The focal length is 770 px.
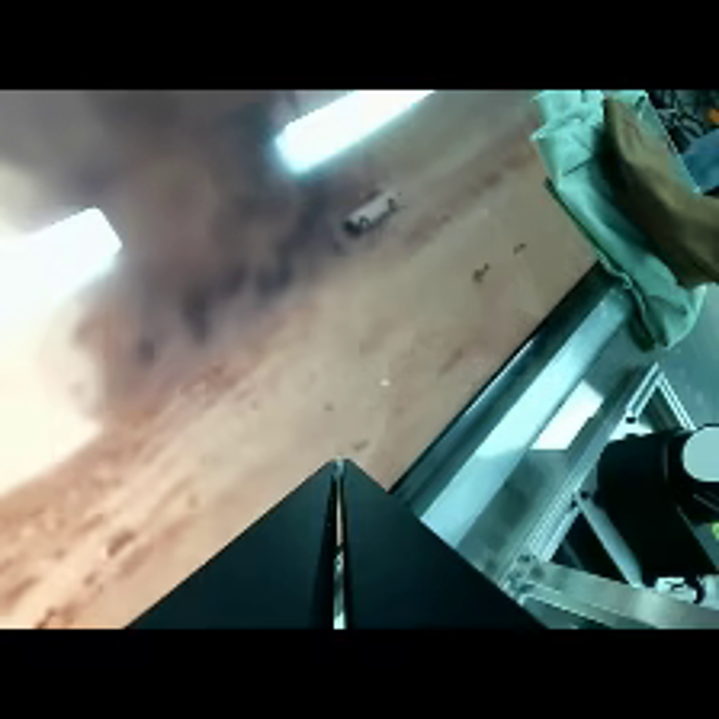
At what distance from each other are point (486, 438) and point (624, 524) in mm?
169

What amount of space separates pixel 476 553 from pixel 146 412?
0.311 meters

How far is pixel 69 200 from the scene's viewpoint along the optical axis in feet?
1.689

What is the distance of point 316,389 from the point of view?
1.997 feet

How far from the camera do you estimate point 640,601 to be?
21.19 inches

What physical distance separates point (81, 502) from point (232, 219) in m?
0.244

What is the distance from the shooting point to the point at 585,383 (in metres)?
0.816

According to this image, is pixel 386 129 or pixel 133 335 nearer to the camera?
pixel 133 335

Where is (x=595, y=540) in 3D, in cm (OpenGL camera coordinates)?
(24.8, -16.1, -73.4)

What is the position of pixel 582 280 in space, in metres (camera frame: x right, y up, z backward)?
(0.283, 0.104, -0.880)

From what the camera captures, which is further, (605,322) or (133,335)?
(605,322)

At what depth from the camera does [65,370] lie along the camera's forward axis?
48.8 centimetres

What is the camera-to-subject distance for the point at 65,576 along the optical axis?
1.501 feet

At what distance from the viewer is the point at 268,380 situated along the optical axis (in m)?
0.581

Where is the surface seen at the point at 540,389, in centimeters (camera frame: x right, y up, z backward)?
(20.4, -1.8, -76.6)

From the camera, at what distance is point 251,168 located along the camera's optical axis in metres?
0.619

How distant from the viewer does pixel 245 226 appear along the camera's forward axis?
602 millimetres

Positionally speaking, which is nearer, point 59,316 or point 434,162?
point 59,316

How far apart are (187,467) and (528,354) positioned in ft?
1.339

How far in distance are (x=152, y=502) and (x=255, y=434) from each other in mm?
94

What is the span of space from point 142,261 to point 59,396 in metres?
0.115
